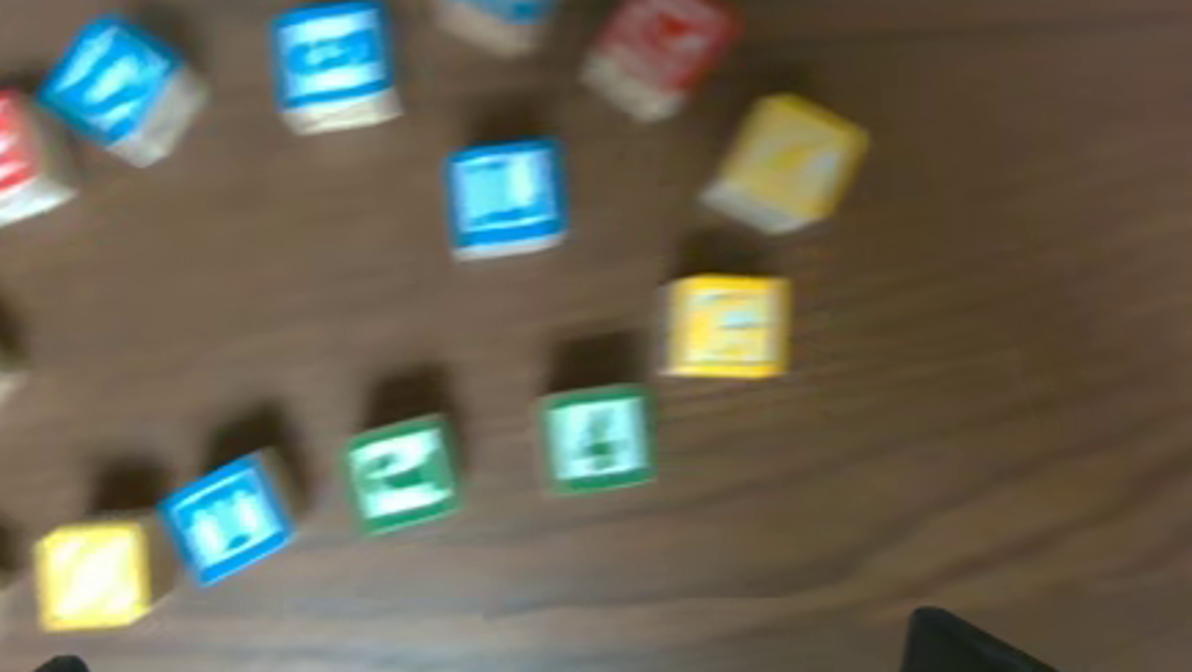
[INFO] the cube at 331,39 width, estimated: 1.4 in
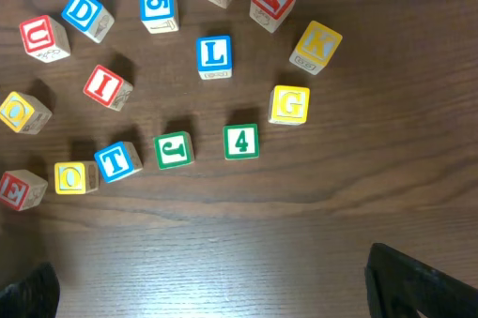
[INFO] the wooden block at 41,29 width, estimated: 1.5 in
